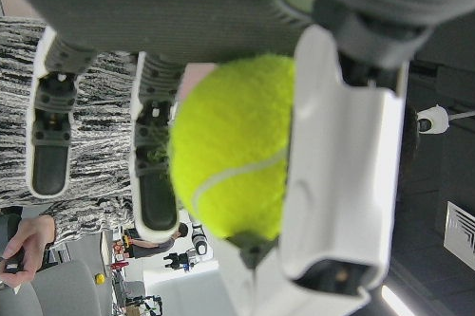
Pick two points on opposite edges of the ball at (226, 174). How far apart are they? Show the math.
True size ≈ 4.2 cm
Edge pixels: (221, 237), (236, 60)
Apparent size = √((236 - 221)² + (237 - 60)²) = 178 px
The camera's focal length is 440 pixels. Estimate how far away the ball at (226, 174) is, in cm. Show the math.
Distance from the camera = focal length × true size / apparent size = 440 × 4.2 / 178 = 10.4 cm
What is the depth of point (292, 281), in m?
0.08
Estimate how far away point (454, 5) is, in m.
0.06
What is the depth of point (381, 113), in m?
0.07
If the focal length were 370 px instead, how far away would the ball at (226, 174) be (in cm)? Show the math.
Distance from the camera = focal length × true size / apparent size = 370 × 4.2 / 178 = 8.7 cm
